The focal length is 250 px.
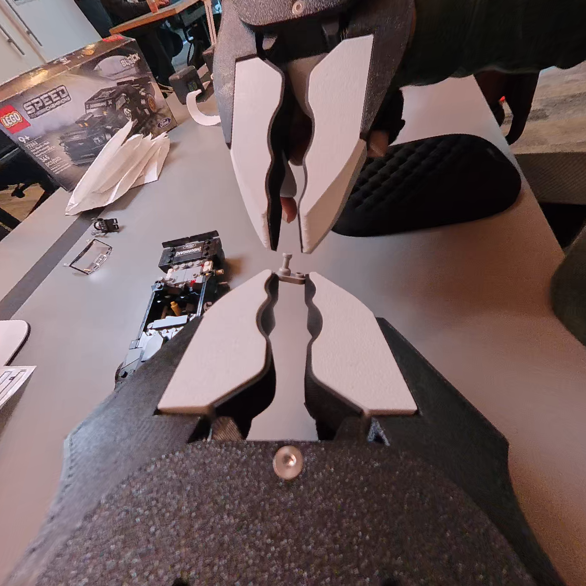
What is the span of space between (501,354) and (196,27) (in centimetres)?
454.4

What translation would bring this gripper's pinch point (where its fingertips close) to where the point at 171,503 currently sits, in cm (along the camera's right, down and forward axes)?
(-2.0, 4.6, -10.0)

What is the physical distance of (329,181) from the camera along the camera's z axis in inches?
4.41

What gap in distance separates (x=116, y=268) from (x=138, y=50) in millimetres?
428

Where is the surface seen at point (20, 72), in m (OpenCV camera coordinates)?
(-3.808, -3.079, 3.433)

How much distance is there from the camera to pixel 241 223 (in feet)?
0.995

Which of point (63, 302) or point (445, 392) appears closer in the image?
point (445, 392)

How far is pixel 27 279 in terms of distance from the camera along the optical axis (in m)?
0.340

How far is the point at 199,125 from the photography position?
1.721ft

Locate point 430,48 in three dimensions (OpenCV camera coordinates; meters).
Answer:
(0.089, -0.158, 0.159)

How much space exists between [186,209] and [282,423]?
312mm

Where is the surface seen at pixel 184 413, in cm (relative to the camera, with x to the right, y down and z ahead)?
(-2.7, 3.0, 6.2)

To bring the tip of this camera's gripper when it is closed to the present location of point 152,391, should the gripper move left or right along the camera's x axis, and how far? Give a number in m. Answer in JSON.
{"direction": "left", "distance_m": 0.037}

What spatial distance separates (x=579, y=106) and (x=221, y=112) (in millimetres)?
2272

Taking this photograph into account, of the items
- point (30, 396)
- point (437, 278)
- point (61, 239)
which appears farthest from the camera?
point (61, 239)

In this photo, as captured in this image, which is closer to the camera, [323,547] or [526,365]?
[323,547]

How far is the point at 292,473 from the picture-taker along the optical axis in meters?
0.051

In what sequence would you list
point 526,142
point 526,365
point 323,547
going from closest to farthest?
point 323,547 → point 526,365 → point 526,142

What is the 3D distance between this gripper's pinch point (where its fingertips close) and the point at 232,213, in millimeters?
213

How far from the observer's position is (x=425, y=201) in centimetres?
22.7

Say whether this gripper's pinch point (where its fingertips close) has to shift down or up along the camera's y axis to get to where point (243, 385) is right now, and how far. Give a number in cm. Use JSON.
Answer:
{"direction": "down", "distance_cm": 3.5}

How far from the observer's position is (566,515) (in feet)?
0.387

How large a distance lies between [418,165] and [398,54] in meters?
0.183

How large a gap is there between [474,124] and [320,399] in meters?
0.400

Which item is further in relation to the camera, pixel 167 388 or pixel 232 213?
pixel 232 213

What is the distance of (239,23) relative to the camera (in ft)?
0.397

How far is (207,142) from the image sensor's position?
0.466 meters
